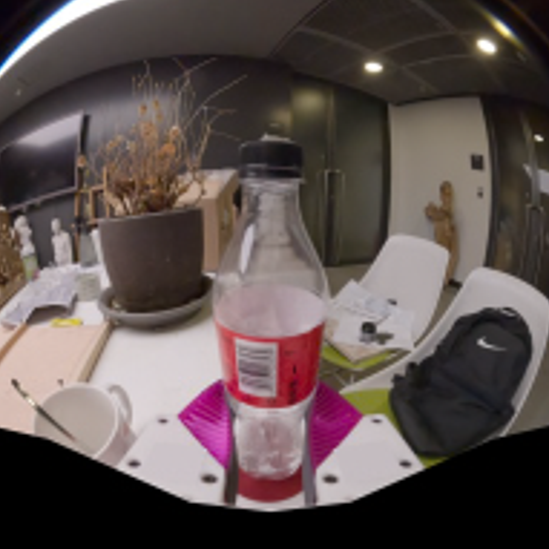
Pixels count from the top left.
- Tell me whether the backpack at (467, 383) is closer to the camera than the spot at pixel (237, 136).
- yes
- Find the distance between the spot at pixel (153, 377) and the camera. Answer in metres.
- I'd say 0.287 metres.
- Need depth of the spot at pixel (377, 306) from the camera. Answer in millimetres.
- Around 1039 millimetres.
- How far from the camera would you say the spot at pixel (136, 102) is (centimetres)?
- Its depth is about 177.2 centimetres.
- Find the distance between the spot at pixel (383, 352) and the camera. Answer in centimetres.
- Maybe 75.2 centimetres.
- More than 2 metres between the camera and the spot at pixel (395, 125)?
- yes
